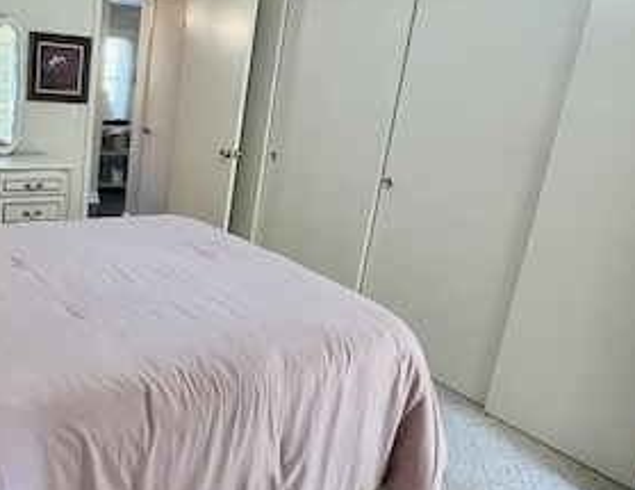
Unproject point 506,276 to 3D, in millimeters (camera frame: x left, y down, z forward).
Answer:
(-804, 139, 3079)

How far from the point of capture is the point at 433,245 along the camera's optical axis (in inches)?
129

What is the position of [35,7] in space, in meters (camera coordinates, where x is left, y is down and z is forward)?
(1.84, -1.56, 3.43)

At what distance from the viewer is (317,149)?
12.3 ft

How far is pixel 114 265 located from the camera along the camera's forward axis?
208cm

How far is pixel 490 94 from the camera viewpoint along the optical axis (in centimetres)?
306

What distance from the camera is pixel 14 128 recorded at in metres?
3.52

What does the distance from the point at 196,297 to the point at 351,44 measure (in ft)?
7.13

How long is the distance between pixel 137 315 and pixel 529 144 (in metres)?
2.02

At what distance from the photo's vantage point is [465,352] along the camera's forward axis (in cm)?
323

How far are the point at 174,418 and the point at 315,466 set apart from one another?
21.1 inches

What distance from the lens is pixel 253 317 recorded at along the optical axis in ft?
6.01

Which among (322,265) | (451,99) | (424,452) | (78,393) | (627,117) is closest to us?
(78,393)

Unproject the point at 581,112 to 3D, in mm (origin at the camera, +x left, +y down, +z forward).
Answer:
(-1002, -549, 2761)

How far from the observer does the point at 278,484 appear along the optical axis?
1710 mm

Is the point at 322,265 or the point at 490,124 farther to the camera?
the point at 322,265

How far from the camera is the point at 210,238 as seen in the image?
8.67 ft

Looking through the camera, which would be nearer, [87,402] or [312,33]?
[87,402]

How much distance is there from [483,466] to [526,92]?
1628 mm

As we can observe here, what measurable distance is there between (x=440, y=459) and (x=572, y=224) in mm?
1230

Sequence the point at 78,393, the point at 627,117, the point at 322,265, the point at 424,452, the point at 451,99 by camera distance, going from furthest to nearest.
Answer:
the point at 322,265, the point at 451,99, the point at 627,117, the point at 424,452, the point at 78,393

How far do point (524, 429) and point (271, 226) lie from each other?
187 cm
